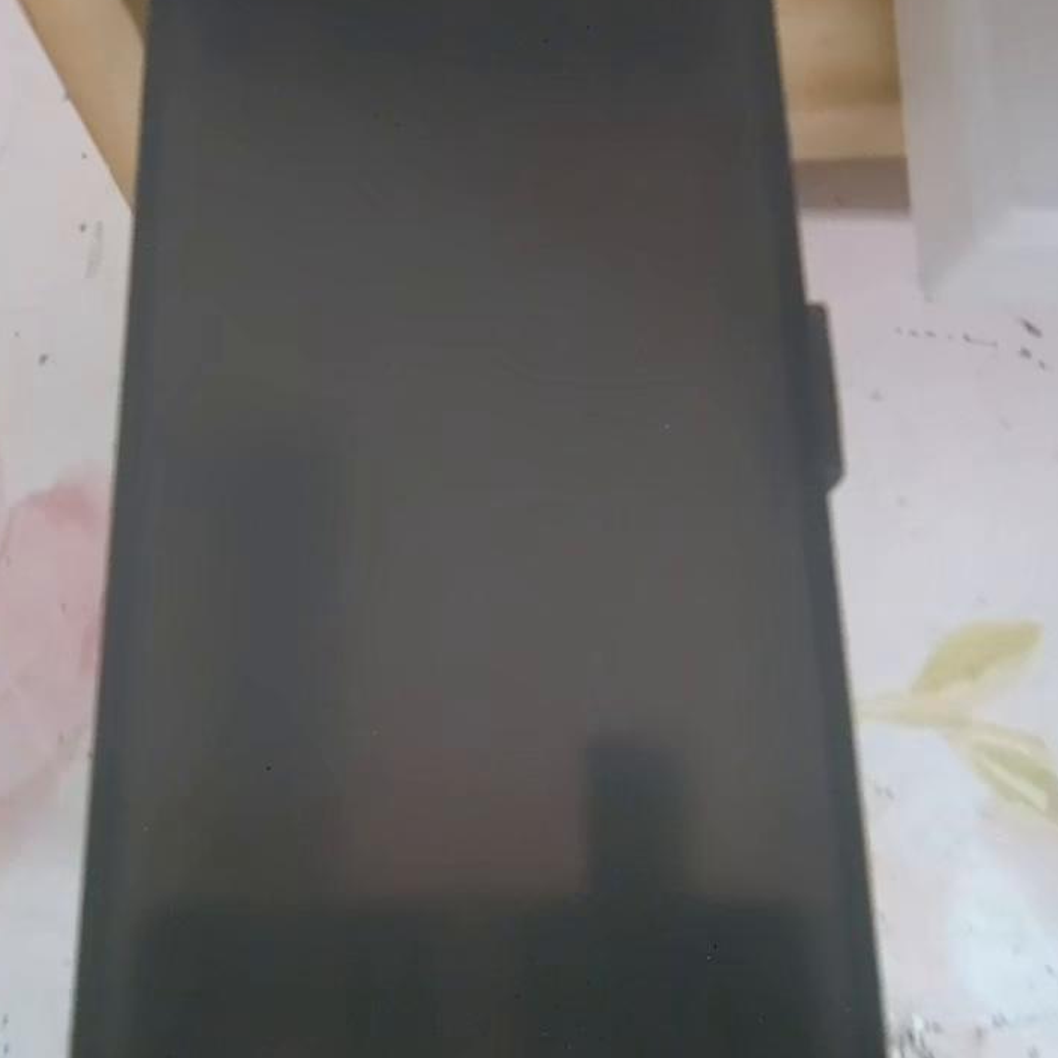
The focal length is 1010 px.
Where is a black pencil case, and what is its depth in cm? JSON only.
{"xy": [483, 468], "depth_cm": 9.4}
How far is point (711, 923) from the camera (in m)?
0.085
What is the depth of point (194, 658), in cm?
9.1
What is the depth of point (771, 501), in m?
0.093
